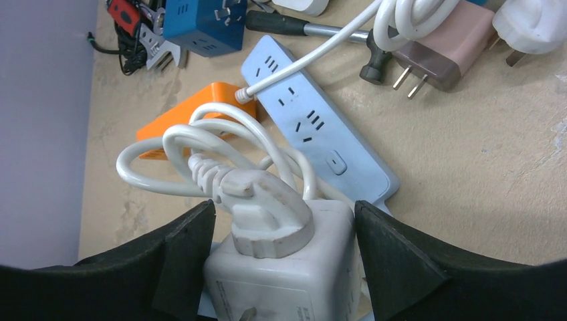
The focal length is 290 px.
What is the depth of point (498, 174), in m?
0.170
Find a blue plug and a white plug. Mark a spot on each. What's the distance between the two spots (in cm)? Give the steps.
Blue plug: pixel (203, 23), depth ≈ 27.1 cm
White plug: pixel (530, 20), depth ≈ 14.1 cm
Offset in the image plane ≈ 20.8 cm
Depth offset = 27.1 − 14.1 = 13.0 cm
Distance = √(offset in the image plane² + depth offset²) = √(20.8² + 13.0²) = 24.5 cm
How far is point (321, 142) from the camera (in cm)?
21.1
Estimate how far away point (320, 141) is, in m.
0.212
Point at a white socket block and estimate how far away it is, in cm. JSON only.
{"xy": [300, 287], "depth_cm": 9.4}
